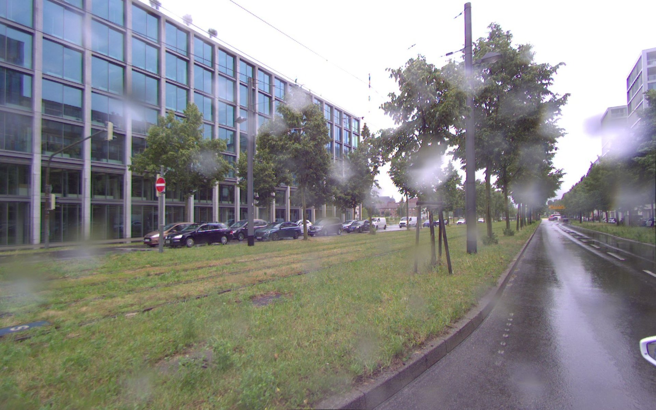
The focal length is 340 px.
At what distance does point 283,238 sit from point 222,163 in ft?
36.8

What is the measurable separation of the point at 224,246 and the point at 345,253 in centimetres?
619

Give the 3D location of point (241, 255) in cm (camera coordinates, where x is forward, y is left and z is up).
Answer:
(1220, 323, -168)

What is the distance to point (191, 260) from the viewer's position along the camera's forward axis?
10982 mm

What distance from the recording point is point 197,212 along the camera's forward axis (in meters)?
44.5

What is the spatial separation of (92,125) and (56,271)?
29.9 meters

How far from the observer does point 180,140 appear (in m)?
27.3

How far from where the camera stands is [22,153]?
92.1ft

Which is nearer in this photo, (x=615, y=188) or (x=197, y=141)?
(x=197, y=141)

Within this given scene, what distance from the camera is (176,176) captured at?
27.5 metres

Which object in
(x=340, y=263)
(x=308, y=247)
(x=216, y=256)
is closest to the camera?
(x=340, y=263)

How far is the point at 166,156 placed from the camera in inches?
1047

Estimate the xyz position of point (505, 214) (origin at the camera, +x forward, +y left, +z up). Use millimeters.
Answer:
(24876, -12923, -464)

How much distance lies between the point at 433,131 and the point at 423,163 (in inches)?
36.0

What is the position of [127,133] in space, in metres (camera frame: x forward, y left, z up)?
(35.21, 21.22, 7.41)

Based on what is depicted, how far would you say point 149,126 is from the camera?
26.8 meters

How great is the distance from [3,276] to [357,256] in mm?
9372

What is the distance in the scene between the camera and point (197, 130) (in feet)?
90.8

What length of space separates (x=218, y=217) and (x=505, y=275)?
4627 centimetres

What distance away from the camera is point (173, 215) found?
43.2 meters

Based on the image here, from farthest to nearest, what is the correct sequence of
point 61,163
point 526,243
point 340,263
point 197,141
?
point 61,163 > point 197,141 > point 526,243 > point 340,263

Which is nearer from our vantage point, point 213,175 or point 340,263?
point 340,263

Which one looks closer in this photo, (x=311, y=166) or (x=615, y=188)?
(x=311, y=166)
